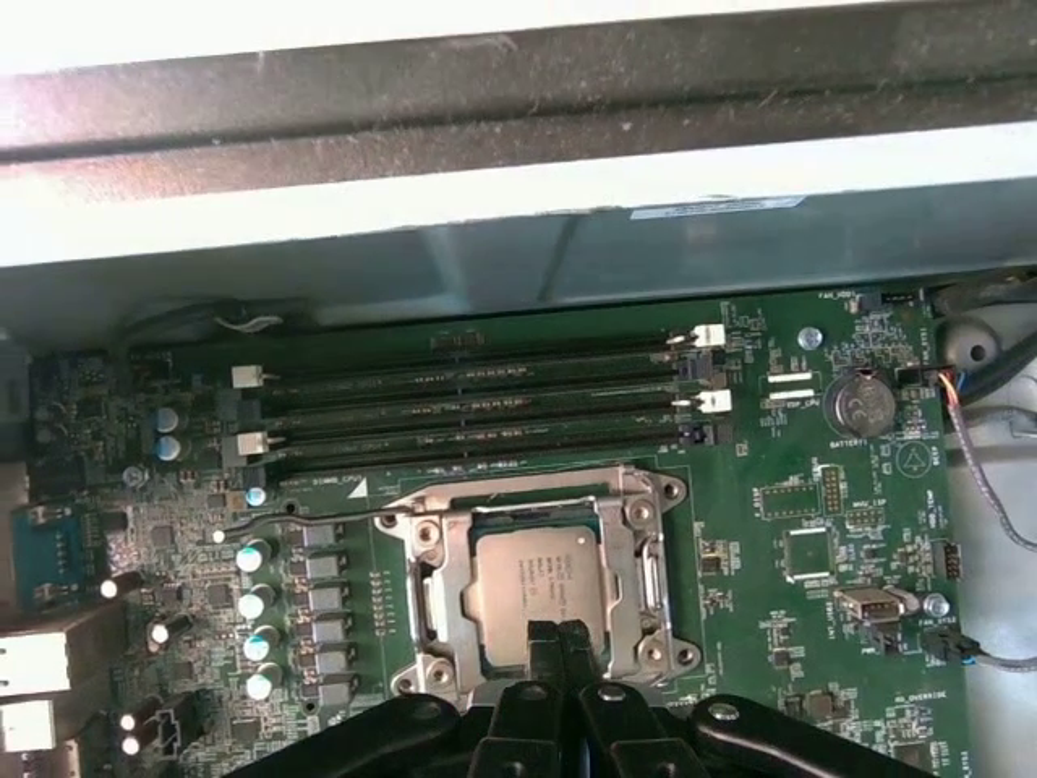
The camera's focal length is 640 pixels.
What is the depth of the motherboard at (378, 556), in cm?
21.0
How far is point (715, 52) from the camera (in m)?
0.064
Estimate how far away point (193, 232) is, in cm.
6.4
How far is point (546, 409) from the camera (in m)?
0.211
